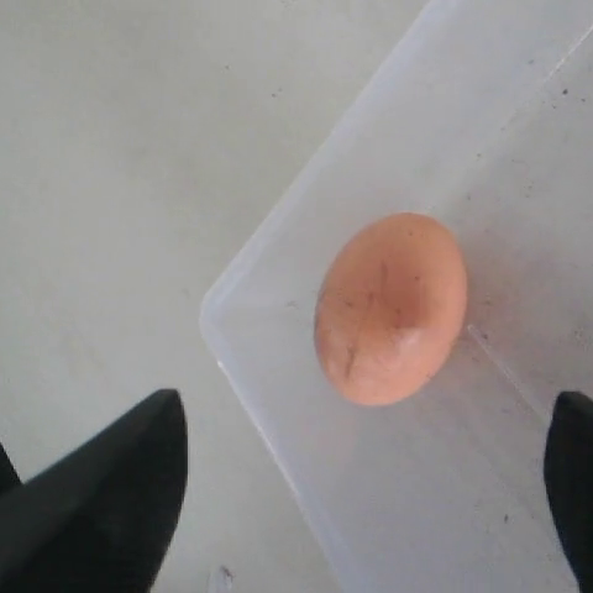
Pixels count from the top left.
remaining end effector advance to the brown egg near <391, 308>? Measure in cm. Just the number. 4.2
